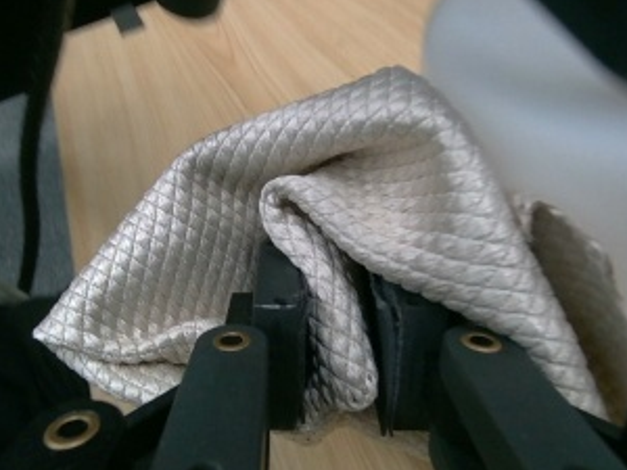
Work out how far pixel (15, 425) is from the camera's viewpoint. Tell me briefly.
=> Looking through the camera, pixel (15, 425) is about 22.4 cm away.
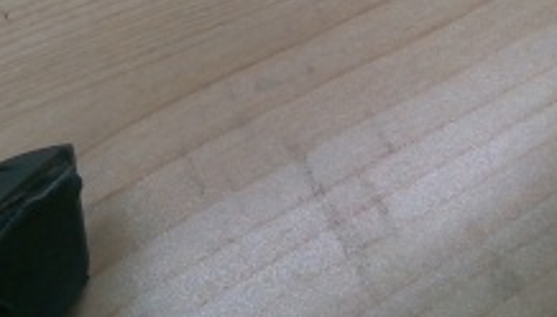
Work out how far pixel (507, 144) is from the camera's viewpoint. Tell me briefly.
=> Looking through the camera, pixel (507, 144) is about 10.2 cm away.
